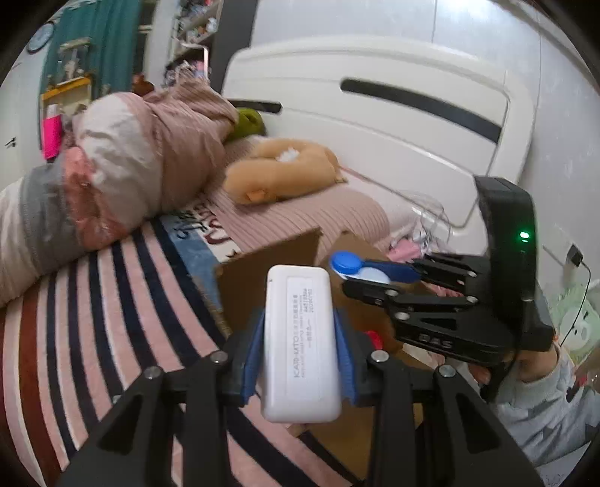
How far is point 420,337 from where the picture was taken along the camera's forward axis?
0.120m

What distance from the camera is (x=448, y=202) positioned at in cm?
51.9

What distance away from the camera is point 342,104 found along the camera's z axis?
64.7 centimetres

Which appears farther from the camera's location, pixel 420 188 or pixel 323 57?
pixel 323 57

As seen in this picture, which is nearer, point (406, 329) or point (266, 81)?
point (406, 329)

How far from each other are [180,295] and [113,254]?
0.249 m

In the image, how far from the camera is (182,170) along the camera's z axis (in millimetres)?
492

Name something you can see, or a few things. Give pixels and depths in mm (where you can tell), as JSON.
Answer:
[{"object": "open cardboard box", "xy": [262, 277]}, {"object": "striped blanket", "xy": [93, 318]}, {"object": "flat white rectangular case", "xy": [300, 344], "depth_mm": 104}, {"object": "white headboard", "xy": [394, 124], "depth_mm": 555}]

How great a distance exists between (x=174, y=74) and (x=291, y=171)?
199.0cm

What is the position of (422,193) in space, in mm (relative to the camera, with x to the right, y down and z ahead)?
(346, -169, 568)

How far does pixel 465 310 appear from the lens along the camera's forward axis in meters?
0.124

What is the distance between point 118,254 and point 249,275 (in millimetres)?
426

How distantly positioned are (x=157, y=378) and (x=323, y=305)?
0.088 meters

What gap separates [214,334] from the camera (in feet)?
1.063

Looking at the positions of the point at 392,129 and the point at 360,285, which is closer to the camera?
the point at 360,285

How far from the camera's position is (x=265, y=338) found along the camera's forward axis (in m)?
0.107

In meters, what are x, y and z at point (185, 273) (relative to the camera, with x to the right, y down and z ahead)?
(-0.227, 0.039, 0.417)

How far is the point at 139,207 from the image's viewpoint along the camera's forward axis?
17.64 inches
